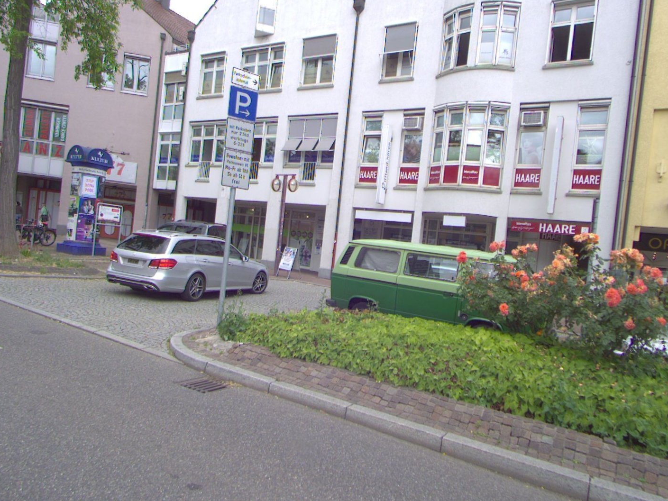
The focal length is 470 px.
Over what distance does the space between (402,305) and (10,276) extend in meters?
8.70

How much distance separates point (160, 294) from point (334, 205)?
33.1 feet

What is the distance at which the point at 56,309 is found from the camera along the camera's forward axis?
794 centimetres

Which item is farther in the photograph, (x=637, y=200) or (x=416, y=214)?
(x=416, y=214)

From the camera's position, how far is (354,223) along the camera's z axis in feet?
65.1

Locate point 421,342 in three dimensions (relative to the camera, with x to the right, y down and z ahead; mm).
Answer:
(1044, 1055, 5529)

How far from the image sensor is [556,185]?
50.0ft

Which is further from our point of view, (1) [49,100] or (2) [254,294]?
(1) [49,100]

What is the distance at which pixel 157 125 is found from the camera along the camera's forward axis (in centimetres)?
2798

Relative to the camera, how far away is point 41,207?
97.0 ft

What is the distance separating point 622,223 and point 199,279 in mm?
12787

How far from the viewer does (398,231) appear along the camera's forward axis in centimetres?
2454

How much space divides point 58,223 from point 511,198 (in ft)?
80.8

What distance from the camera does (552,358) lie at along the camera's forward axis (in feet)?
17.1

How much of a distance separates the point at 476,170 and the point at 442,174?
1.25 metres

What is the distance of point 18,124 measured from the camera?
12.6 metres

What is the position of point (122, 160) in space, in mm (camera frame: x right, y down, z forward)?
(-12452, -5068, 27658)

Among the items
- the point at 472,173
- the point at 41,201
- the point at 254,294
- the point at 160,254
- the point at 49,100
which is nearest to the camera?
the point at 160,254

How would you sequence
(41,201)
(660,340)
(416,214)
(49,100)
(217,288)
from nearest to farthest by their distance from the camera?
(660,340), (217,288), (416,214), (49,100), (41,201)

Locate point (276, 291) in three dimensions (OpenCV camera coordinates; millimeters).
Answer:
(-1794, 1237, 14712)

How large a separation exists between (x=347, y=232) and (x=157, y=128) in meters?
15.2

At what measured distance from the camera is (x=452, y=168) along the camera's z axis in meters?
17.2

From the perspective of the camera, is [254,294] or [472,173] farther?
[472,173]
